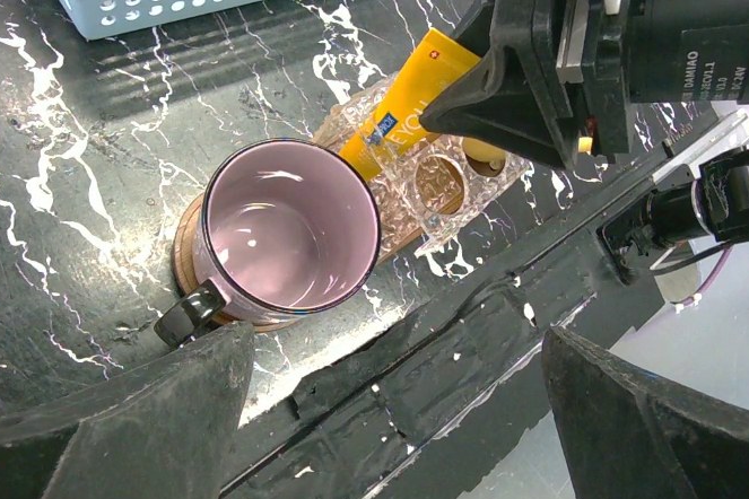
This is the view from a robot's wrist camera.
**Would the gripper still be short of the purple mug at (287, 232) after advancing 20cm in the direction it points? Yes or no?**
No.

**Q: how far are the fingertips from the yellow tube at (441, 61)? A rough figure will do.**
Roughly 14cm.

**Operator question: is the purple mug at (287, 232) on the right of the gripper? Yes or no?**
No.

